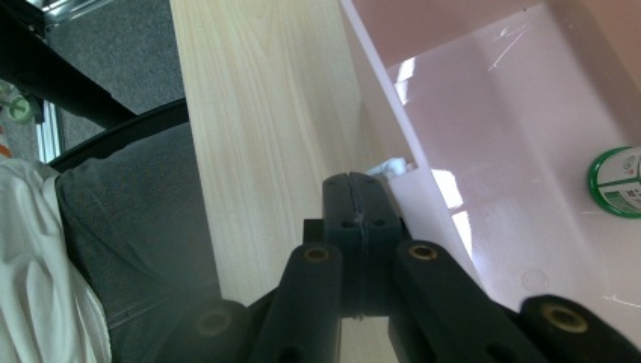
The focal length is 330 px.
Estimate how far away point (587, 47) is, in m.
0.196
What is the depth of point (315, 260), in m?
0.070
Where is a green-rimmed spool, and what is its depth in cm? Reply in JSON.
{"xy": [619, 182], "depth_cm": 16.9}
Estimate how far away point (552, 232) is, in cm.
18.7
